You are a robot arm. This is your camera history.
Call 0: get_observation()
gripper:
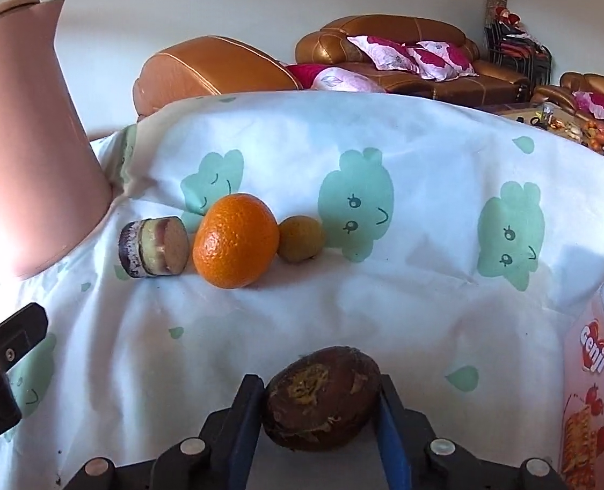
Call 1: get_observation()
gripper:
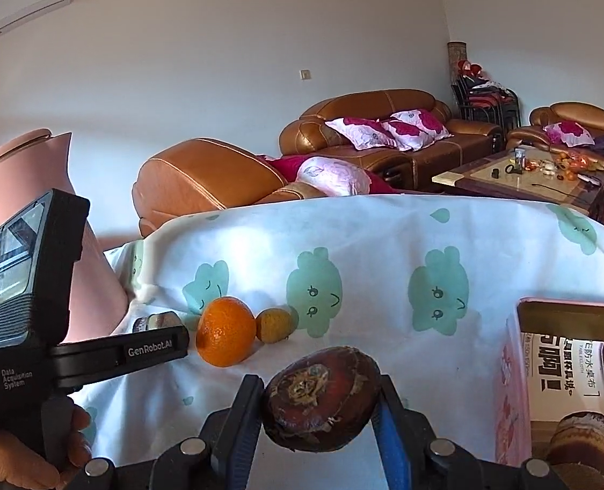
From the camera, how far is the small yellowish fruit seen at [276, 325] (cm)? 22.3 cm
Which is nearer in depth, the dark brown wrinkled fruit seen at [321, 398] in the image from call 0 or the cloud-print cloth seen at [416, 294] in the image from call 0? The dark brown wrinkled fruit
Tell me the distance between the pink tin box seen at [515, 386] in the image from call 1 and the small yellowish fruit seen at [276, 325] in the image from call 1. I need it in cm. 15.7 cm
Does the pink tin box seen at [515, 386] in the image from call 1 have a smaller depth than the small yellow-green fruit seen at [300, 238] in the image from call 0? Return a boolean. True
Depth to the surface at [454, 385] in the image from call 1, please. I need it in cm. 15.9 cm
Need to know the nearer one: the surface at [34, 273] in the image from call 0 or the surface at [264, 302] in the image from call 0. The surface at [264, 302] in the image from call 0
